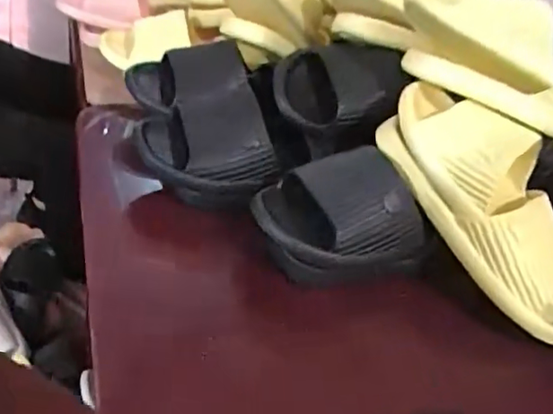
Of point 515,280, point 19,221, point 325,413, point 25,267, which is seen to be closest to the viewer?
point 515,280

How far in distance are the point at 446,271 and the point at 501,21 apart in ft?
0.786

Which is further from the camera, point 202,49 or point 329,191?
point 202,49

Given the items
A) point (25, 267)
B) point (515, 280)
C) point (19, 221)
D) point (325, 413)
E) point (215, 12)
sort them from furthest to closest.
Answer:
point (19, 221), point (25, 267), point (215, 12), point (325, 413), point (515, 280)

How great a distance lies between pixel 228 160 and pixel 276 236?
10.0 centimetres

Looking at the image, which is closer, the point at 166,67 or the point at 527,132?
the point at 527,132

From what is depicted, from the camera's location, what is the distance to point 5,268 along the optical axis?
1.139 m

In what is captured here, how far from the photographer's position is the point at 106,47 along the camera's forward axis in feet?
2.403

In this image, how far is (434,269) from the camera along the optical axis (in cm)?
56.7

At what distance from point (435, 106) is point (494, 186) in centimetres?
11.3

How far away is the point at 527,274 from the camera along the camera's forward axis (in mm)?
537

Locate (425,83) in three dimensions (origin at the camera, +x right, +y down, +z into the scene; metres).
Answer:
(0.148, -0.126, 0.601)

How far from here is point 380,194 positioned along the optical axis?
0.547 m

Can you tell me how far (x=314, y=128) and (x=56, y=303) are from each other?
2.529ft

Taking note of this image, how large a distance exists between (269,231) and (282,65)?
0.215 meters

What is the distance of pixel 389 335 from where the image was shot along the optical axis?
0.599 m

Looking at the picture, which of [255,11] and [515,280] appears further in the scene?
[255,11]

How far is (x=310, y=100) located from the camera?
0.645 meters

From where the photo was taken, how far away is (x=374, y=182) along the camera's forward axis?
1.810 feet

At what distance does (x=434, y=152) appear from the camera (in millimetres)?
555

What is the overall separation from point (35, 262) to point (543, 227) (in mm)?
945

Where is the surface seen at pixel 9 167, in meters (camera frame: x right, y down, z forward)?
(-0.553, -0.082, 1.095)

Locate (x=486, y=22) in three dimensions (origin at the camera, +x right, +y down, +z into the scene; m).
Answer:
(0.194, -0.176, 0.568)
